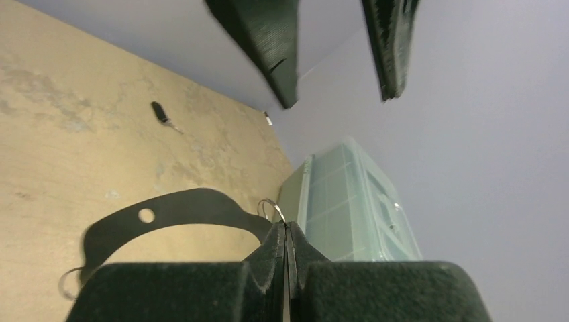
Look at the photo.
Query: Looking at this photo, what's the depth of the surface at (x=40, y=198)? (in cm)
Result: 30.5 centimetres from the camera.
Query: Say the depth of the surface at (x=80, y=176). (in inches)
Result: Its depth is about 13.8 inches.
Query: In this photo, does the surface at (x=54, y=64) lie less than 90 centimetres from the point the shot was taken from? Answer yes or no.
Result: yes
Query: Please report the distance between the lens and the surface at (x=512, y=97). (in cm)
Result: 61.7 centimetres or so.
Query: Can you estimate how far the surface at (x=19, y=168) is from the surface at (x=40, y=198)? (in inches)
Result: Best guess: 1.6 inches.
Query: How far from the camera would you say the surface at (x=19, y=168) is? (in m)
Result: Roughly 0.307 metres from the viewpoint.
